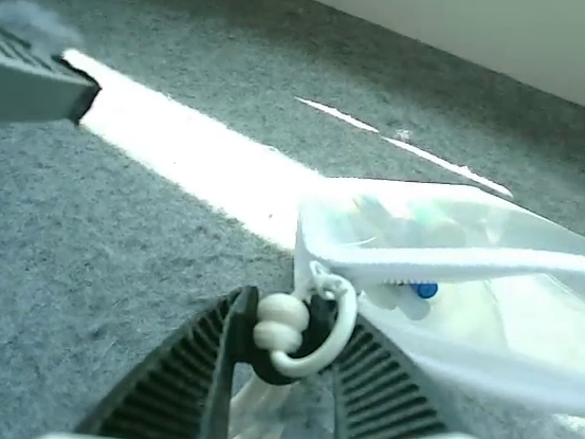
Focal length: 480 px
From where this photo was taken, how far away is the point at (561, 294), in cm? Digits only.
29.5
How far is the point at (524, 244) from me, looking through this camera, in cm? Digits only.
31.5
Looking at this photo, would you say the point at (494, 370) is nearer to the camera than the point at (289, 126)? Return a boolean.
True
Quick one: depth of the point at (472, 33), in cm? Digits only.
45.1
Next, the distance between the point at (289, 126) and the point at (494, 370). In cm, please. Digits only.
22.8
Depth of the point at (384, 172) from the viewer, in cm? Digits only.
35.3
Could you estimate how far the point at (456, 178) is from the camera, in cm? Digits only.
35.6
